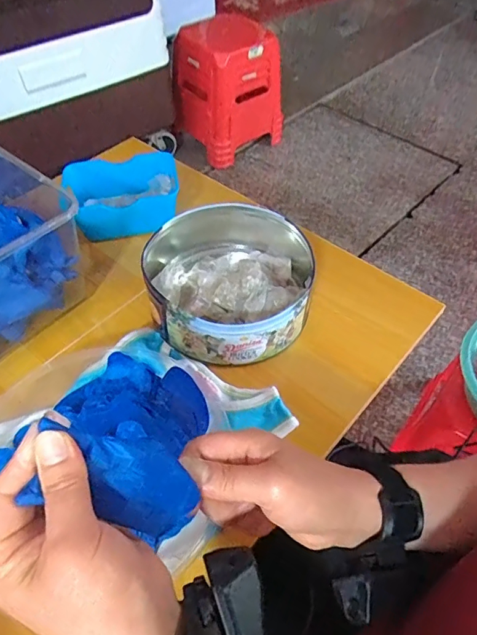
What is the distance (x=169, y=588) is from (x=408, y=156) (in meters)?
1.534

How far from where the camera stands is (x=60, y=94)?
1145 millimetres

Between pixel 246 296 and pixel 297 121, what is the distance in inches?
49.86

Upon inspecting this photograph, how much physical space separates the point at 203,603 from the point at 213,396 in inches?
8.96

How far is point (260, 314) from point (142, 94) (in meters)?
1.042

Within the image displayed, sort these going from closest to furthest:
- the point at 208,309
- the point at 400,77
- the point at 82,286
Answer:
the point at 208,309
the point at 82,286
the point at 400,77

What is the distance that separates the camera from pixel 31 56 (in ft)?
3.465

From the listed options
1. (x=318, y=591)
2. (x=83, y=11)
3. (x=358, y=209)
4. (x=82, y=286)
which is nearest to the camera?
(x=318, y=591)

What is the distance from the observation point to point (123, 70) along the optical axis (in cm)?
119.8

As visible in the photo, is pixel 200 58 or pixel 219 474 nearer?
pixel 219 474

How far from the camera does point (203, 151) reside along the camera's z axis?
59.29 inches

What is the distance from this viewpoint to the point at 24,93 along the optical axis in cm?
109.0

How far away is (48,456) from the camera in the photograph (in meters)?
0.242

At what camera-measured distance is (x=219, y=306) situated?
1.649ft

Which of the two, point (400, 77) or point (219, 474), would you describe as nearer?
point (219, 474)

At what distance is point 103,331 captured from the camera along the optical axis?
53.7cm

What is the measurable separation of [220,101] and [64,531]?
134.9cm

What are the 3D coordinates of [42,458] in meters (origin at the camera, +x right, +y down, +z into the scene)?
(-0.103, 0.074, 0.242)

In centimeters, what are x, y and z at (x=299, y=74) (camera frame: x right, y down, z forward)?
(23.7, -95.0, 180.6)

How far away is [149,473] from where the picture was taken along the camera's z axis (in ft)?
0.876

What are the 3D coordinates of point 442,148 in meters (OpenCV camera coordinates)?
(0.658, -0.545, 1.488)

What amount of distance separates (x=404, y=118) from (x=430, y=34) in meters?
0.623

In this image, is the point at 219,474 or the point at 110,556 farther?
the point at 219,474
